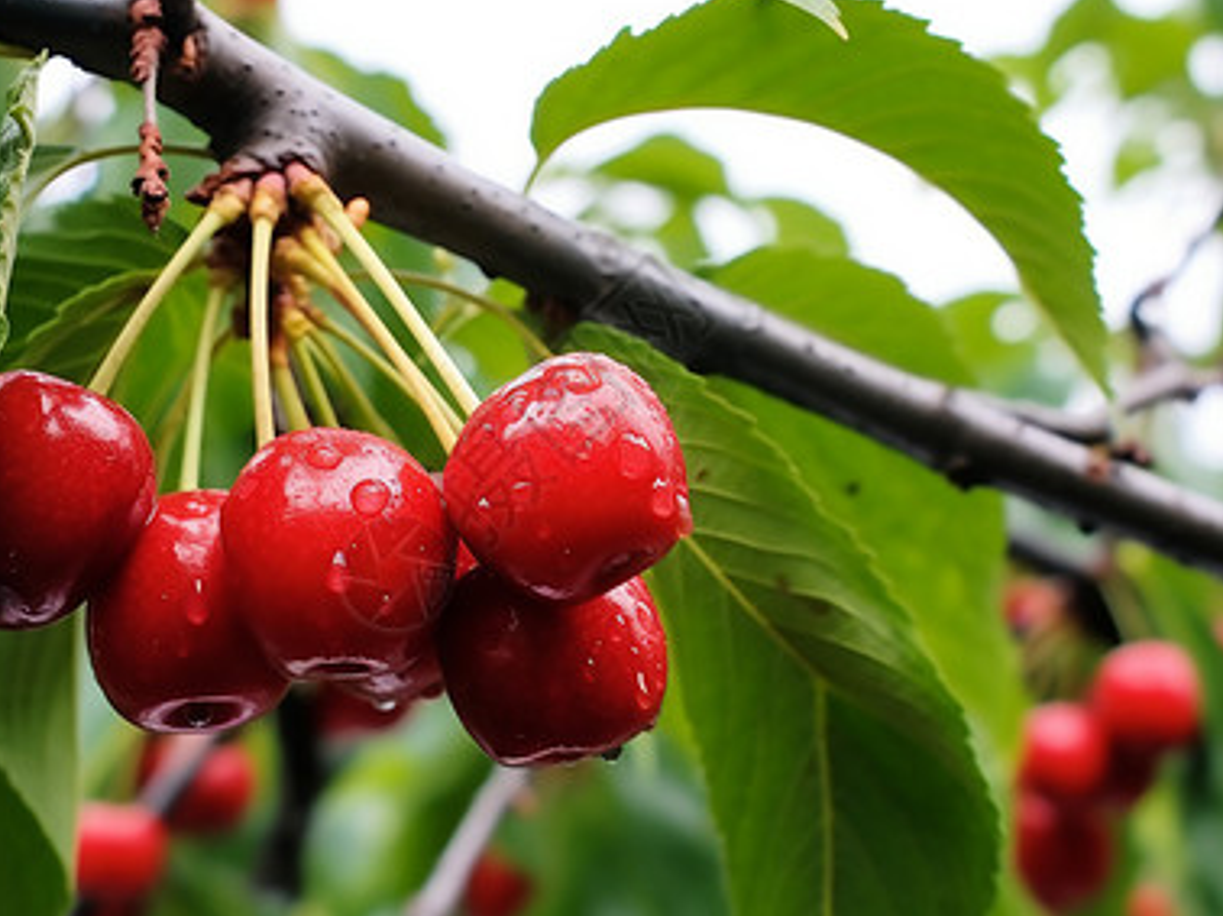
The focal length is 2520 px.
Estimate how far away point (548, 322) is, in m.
0.288
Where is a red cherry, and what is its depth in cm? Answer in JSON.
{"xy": [30, 500], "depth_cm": 22.5}
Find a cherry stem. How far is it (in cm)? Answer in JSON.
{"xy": [260, 296], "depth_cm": 23.8}
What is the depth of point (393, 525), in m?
0.221
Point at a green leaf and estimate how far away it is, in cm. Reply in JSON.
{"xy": [862, 108], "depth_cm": 28.8}
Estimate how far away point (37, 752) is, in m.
0.282
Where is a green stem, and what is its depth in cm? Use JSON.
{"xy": [389, 292], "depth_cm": 23.9}
